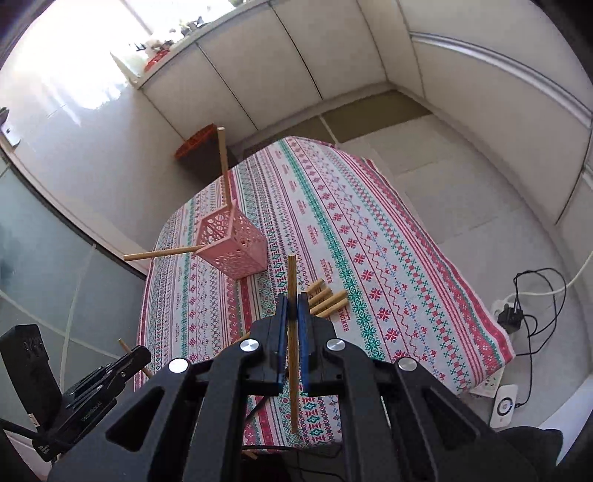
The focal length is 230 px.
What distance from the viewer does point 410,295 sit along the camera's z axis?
0.796 ft

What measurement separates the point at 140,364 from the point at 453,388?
1.043ft

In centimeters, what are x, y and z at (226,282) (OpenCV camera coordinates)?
(-11.9, 6.7, 39.3)

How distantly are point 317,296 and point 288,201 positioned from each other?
210 mm

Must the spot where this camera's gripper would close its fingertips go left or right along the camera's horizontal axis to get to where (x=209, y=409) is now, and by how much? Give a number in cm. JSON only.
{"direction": "left", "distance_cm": 2.4}

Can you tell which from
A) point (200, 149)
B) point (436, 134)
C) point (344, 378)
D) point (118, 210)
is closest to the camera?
point (344, 378)

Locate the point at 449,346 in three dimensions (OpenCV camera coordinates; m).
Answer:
(0.171, 0.111, 0.188)

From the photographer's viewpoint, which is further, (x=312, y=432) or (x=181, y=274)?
(x=181, y=274)

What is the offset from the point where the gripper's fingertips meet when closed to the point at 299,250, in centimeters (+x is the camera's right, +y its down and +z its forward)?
(0.9, -2.9, 22.9)

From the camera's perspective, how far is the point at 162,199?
86.9 cm

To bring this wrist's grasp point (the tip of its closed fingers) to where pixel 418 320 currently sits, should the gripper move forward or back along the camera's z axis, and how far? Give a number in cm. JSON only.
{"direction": "forward", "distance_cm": 9.3}

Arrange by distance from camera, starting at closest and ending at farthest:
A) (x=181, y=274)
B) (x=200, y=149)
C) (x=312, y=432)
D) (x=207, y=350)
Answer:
(x=312, y=432) < (x=207, y=350) < (x=181, y=274) < (x=200, y=149)

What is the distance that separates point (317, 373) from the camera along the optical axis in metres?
0.071

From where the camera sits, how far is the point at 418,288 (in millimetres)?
241

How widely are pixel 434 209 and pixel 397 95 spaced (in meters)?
0.847

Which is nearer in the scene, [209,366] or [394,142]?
[209,366]

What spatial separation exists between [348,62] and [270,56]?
403 mm

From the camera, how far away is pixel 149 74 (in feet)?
2.464

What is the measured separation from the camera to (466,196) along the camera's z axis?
524 mm

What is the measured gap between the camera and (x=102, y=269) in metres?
0.437

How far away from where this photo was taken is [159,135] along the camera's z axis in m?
0.935

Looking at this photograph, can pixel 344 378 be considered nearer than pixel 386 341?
Yes

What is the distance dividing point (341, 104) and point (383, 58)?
0.384 m

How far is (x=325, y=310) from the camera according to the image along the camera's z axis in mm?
277

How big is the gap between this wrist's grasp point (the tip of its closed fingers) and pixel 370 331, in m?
0.161

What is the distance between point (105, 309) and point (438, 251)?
0.696m

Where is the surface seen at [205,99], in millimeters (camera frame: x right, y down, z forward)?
(-463, -771, 965)
